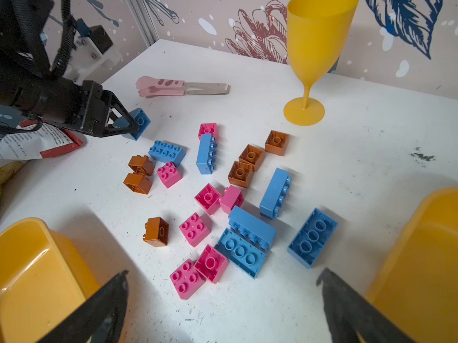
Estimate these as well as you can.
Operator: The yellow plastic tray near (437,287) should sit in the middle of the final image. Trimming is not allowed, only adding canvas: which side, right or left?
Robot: right
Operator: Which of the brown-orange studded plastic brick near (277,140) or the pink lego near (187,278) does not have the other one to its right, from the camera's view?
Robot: the brown-orange studded plastic brick
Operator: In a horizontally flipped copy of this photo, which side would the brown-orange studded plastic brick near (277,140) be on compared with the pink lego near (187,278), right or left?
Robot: left
